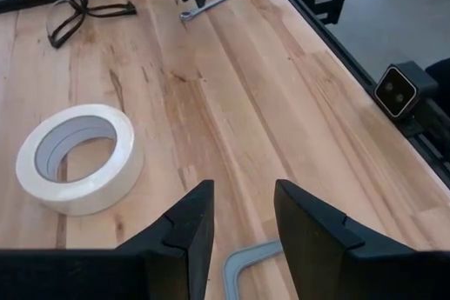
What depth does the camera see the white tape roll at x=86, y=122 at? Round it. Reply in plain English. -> From the viewpoint of this photo, the white tape roll at x=86, y=122 is 31 cm away.
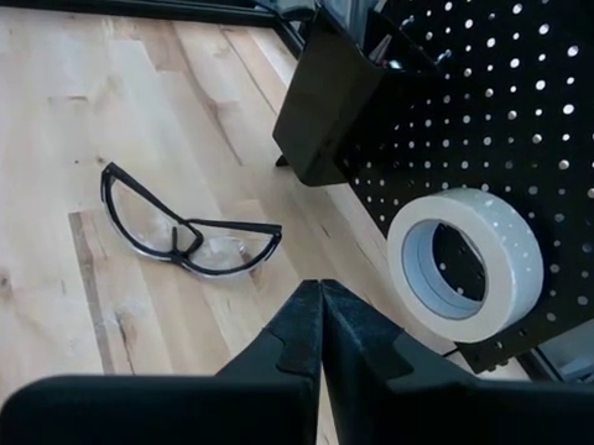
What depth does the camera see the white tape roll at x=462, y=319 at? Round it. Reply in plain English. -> From the viewpoint of this photo, the white tape roll at x=462, y=319 is 30 cm away.
